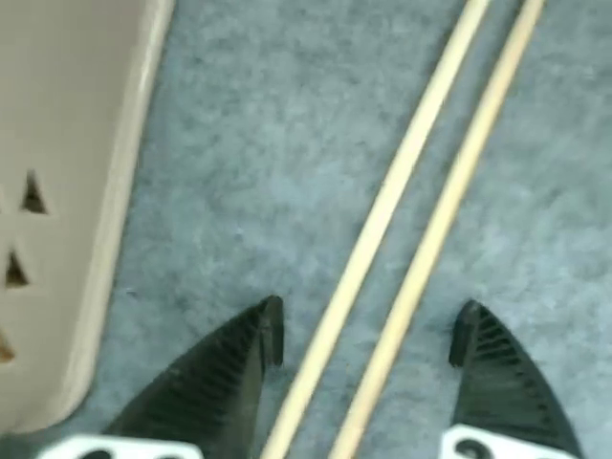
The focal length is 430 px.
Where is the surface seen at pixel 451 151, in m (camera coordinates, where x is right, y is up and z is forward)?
(0.039, 0.023, 0.127)

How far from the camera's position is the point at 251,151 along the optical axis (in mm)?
132

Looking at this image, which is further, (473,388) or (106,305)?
(106,305)

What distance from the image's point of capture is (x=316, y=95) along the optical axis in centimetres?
13.2

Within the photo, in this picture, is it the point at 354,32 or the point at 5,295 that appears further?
the point at 354,32

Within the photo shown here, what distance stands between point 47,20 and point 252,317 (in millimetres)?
83

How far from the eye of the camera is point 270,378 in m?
0.126

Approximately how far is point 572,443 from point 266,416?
79 millimetres

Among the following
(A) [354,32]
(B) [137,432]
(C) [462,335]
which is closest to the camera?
(B) [137,432]

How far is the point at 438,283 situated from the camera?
4.91 inches

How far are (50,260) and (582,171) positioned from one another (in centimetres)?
14.5

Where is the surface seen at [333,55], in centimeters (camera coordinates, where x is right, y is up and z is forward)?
(0.5, 5.3, 13.3)

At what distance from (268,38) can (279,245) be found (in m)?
0.064

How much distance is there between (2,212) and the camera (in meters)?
0.089

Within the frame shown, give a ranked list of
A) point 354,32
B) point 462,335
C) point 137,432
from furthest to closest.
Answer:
point 354,32 > point 462,335 > point 137,432

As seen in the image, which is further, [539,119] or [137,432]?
[539,119]

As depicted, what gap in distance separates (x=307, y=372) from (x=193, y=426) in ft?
0.146

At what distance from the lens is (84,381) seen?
0.125m

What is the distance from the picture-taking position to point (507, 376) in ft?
0.301

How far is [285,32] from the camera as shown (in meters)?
0.135

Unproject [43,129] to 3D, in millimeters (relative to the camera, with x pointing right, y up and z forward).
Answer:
(-62, 23, 98)

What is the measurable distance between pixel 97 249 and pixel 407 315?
3.56 inches

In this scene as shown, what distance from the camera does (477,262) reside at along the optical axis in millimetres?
124
